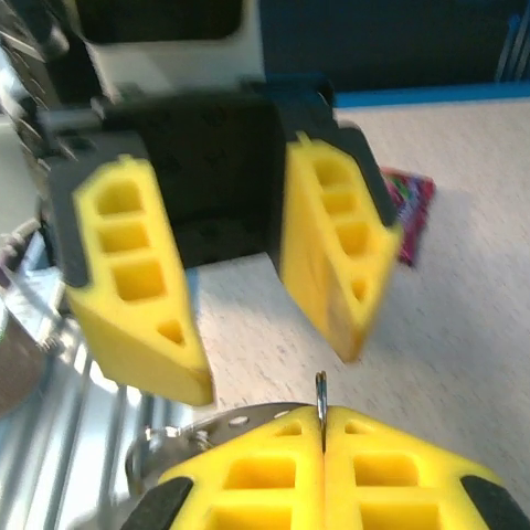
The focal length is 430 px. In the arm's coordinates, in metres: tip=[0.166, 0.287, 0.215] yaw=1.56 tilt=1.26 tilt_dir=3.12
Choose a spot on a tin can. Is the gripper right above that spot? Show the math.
Tin can: pixel (3, 359)
Where the gripper would land: below the picture
Offset right in the picture ≈ -0.207 m
Offset up in the picture ≈ 0.120 m
Picture right, in the arm's axes = (cos(yaw), sin(yaw)) = (cos(1.56), sin(1.56)) = (0.011, 1.000)
Picture up, in the arm's axes = (-sin(yaw), cos(yaw)) = (-1.000, 0.011)
Move = offset right × picture right + offset up × picture up = -0.207 × (0.011, 1.000) + 0.120 × (-1.000, 0.011) = (-0.122, -0.206) m
New position = tip + move = (0.166, 0.287) + (-0.122, -0.206) = (0.044, 0.081) m
Length of the move = √((-0.122)² + (-0.206)²) = 0.239 m
Lined up (within 0.02 m)? 0.239 ≥ 0.02, so no
